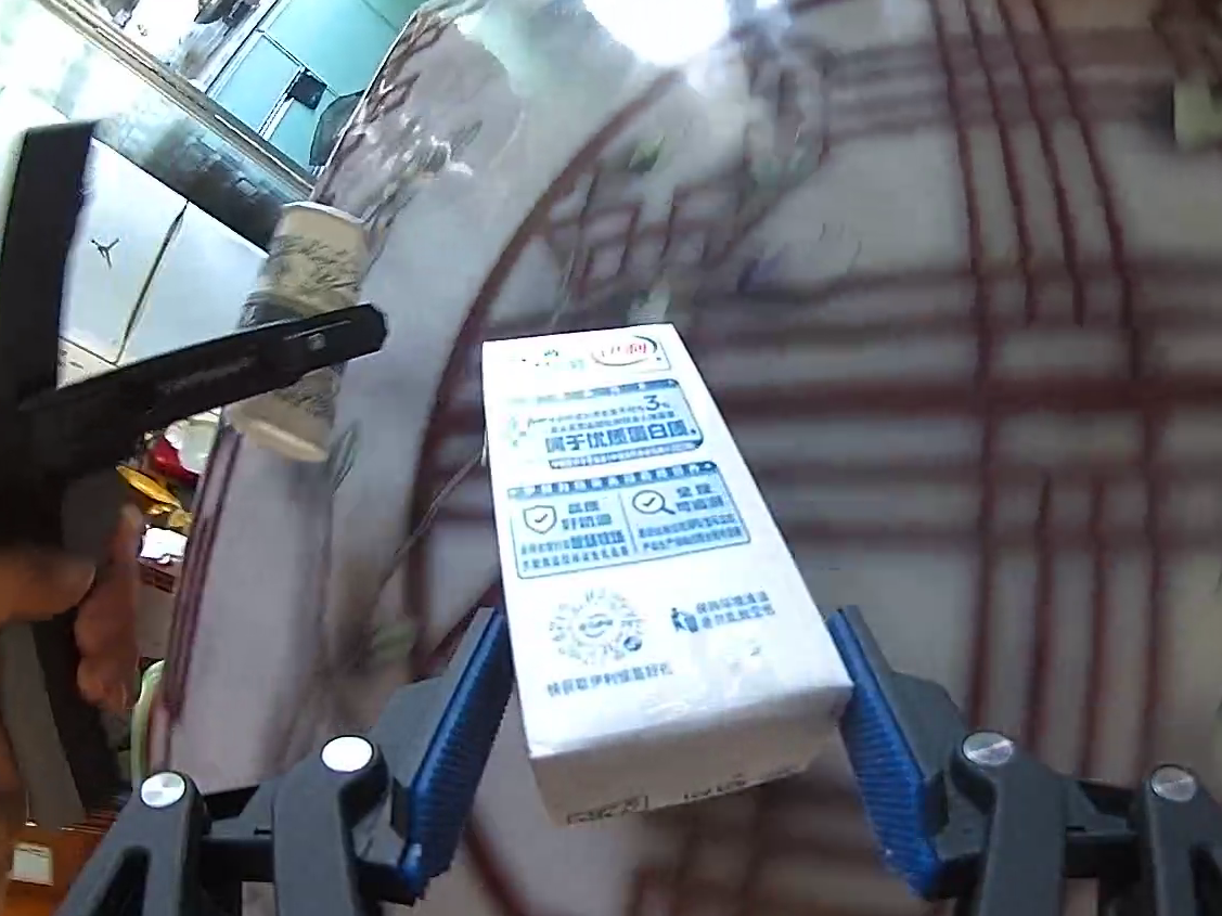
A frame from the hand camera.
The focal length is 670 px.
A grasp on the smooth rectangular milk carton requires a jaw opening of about 2.0 in.
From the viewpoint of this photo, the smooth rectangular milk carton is 4.6 in away.
